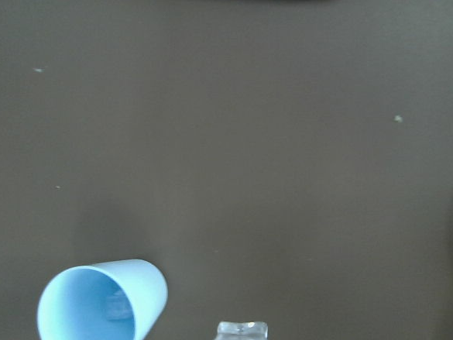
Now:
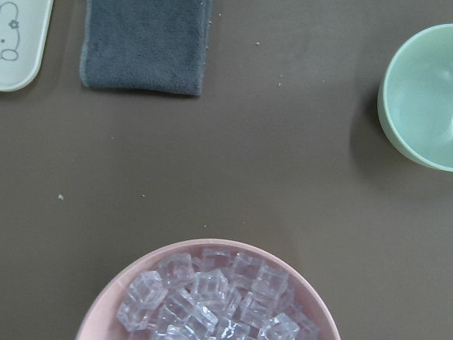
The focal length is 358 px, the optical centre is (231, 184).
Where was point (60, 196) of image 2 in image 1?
[398, 117]
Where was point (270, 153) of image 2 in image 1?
out of view
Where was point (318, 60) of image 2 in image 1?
out of view
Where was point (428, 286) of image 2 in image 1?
out of view
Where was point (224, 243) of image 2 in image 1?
out of view
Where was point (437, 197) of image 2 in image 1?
out of view
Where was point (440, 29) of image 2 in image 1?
out of view
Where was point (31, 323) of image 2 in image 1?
[362, 272]
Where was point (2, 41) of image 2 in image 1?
out of view
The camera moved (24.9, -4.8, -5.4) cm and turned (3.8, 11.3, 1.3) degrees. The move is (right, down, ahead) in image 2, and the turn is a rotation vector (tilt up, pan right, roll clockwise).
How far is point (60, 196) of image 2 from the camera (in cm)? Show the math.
Match in image 1: (398, 117)
Lens distortion: small
With the camera's turn undone = (398, 117) rotated by (-3.8, -11.3, -1.3) degrees = (316, 142)
Disparity in x = 316 - 60 = 256 px
Pixels from centre = 316 - 231 = 85 px
Depth = (focal length · move right - pixels from centre · move ahead) / disparity = (358 · 24.9 - 85 · (-5.4)) / 256 = (8914.2 - (-459)) / 256 = 9373.2 / 256 = 36.6 cm
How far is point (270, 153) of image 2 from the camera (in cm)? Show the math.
Match in image 1: out of view, so can't triangulate
Depth by eye ≈ 37.0 cm
